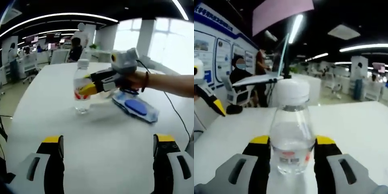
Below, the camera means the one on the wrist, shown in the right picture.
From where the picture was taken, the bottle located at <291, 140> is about 0.079 meters away.
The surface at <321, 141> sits 0.084 meters from the camera.
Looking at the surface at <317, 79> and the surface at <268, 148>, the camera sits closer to the surface at <268, 148>.
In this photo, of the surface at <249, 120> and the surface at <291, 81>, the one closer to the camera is the surface at <291, 81>.
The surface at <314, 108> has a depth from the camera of 0.423 meters.
